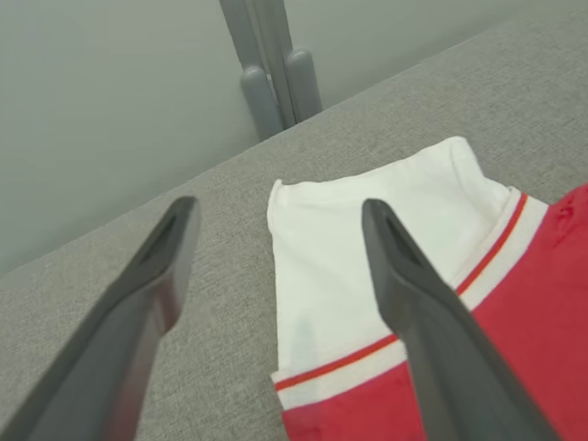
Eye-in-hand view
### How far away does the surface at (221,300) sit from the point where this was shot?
It's 23.2 cm away.

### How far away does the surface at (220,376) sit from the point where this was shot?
It's 20.7 cm away.

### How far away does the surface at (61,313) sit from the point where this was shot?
It's 25.3 cm away.

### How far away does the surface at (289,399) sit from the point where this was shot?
It's 19.5 cm away.

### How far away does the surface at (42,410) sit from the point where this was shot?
It's 5.7 cm away.

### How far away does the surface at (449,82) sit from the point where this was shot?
It's 31.3 cm away.

